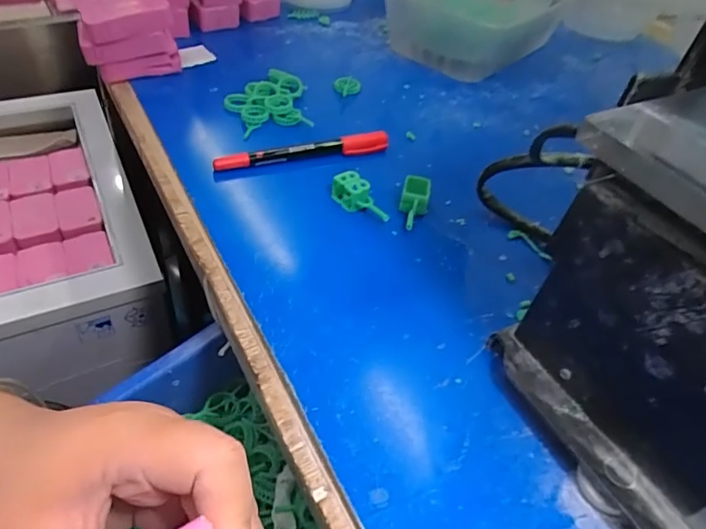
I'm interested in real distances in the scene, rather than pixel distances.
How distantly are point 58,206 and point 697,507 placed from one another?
59.2 cm

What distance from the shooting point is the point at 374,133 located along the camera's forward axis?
1.307ft

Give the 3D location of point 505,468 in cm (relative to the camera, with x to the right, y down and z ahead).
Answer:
(6.7, 9.1, 23.7)

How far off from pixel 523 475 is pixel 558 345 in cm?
6.0

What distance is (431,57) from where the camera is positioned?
52.0cm

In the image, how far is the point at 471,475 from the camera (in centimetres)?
23.3

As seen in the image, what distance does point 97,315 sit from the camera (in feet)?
1.550

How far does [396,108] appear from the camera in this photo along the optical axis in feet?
1.486

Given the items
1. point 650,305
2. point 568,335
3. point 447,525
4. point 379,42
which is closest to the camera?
point 650,305

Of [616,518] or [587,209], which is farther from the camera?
[616,518]

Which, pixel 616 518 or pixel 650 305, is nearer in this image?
pixel 650 305

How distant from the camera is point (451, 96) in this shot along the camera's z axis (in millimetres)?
490

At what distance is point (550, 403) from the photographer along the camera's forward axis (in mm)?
245

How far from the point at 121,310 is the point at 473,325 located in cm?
35.3

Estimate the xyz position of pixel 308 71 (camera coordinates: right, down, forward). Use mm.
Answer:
(-43, -187, 477)

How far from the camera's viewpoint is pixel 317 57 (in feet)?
1.661

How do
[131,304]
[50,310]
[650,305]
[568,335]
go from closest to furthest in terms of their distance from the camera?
1. [650,305]
2. [568,335]
3. [50,310]
4. [131,304]

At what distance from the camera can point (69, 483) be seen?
157 millimetres

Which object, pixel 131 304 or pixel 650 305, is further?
pixel 131 304

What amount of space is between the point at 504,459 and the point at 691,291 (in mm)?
109

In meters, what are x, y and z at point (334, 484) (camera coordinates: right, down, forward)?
(-0.009, 0.095, 0.223)

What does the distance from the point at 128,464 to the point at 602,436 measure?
19.8 cm

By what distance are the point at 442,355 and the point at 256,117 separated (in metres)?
0.247
